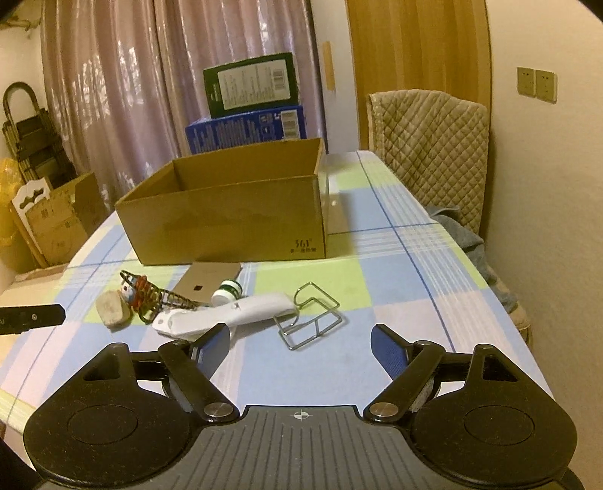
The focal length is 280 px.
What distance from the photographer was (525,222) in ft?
2.256

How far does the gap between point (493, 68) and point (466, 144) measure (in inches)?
13.07

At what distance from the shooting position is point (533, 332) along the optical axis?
0.669 metres

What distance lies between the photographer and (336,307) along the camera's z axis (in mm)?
332

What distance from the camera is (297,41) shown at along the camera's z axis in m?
1.223

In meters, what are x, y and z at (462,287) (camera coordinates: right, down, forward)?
(0.210, 0.034, 0.324)

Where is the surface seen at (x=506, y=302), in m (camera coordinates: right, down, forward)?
(0.575, 0.115, 0.630)

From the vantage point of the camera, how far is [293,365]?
27.4cm

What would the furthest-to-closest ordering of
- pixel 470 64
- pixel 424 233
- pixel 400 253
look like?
1. pixel 470 64
2. pixel 424 233
3. pixel 400 253

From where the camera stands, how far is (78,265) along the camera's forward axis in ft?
1.653

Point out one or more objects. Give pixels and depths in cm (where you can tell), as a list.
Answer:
- white remote (225, 314): 30.4 cm
- green carton (250, 85): 52.5 cm
- bent wire holder (310, 314)

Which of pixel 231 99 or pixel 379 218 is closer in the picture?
pixel 379 218

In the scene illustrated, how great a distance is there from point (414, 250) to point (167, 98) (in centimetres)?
161.7

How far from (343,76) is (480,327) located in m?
0.900

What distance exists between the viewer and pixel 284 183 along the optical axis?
0.343m

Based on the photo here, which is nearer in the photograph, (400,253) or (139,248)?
(400,253)

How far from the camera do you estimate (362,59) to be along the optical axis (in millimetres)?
651

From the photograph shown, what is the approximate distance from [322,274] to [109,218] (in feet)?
2.210
